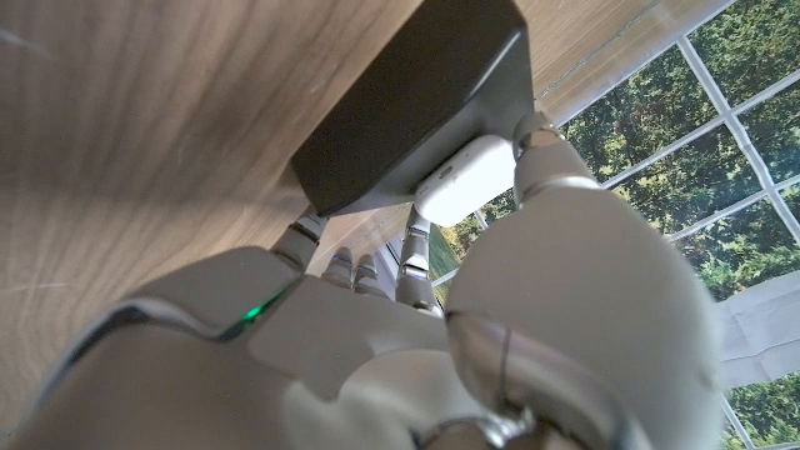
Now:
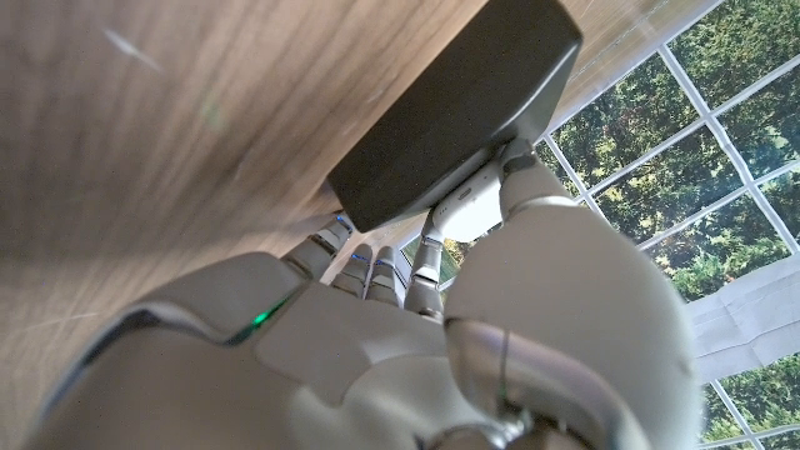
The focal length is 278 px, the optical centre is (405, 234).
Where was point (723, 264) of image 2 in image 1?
[734, 271]
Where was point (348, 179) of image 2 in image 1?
[309, 161]
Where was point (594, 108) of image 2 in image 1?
[605, 102]
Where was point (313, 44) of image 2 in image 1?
[228, 30]
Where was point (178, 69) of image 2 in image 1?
[77, 52]
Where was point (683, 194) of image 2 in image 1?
[695, 196]
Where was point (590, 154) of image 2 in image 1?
[598, 151]
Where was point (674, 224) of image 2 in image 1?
[683, 227]
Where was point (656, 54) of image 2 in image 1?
[675, 46]
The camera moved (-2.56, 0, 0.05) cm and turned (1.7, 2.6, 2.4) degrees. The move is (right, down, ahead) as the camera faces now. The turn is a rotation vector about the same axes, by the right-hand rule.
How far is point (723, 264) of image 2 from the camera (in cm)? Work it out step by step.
Match in image 1: (734, 271)
Lens distortion: small
With the camera's turn undone = (734, 271) rotated by (-1.7, -2.6, -2.4) degrees = (708, 264)
Shift in x = 708 - 723 = -15 px
Pixels from centre = 708 - 405 = 303 px
Depth = (focal length * move right - pixels from centre * move ahead) / shift = (278 * (-2.56) - 303 * 0.05) / (-15) = (-711.68 - 15.15) / (-15) = -726.83 / (-15) = 48.5 cm
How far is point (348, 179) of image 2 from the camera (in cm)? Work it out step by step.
Match in image 1: (309, 161)
Lens distortion: small
With the camera's turn undone = (309, 161) rotated by (-1.7, -2.6, -2.4) degrees = (293, 173)
Shift in x = 293 - 348 = -55 px
Pixels from centre = 293 - 405 = -112 px
Depth = (focal length * move right - pixels from centre * move ahead) / shift = (278 * (-2.56) - (-112) * 0.05) / (-55) = (-711.68 - (-5.6)) / (-55) = -706.08 / (-55) = 12.8 cm
